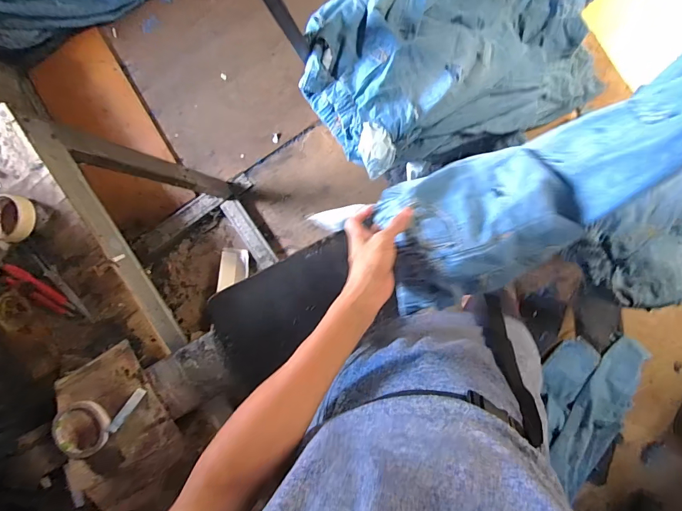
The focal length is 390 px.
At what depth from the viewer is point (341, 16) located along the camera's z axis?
0.897m

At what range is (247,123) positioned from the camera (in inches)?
59.95

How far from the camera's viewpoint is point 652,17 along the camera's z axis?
144.2cm

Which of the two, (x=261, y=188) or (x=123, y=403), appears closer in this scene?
(x=123, y=403)

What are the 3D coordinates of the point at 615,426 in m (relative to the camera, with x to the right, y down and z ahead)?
(1.060, 0.658, 1.372)

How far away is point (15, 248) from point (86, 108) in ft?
3.449

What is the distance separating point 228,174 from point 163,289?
0.495 m

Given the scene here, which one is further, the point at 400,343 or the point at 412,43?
the point at 412,43

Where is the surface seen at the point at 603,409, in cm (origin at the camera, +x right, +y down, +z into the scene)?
(98.9, 58.0, 134.5)

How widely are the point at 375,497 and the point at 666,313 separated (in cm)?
168.0

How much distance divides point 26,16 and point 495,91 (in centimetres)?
164.5

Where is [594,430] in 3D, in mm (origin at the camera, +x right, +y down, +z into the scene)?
(955, 658, 1351)

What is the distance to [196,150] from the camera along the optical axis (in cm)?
153.6

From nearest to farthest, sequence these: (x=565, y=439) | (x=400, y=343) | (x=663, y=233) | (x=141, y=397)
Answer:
(x=400, y=343), (x=141, y=397), (x=663, y=233), (x=565, y=439)

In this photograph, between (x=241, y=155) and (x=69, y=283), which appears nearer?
(x=69, y=283)

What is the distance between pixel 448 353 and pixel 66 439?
24.57 inches

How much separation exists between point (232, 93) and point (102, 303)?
1070 millimetres

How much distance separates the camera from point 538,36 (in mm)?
1280

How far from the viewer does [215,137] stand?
1.538 meters

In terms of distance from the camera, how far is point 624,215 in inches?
32.37

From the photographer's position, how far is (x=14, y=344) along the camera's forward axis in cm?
74.7

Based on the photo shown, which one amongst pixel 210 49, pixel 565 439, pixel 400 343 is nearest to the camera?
pixel 400 343

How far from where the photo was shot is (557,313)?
1413mm
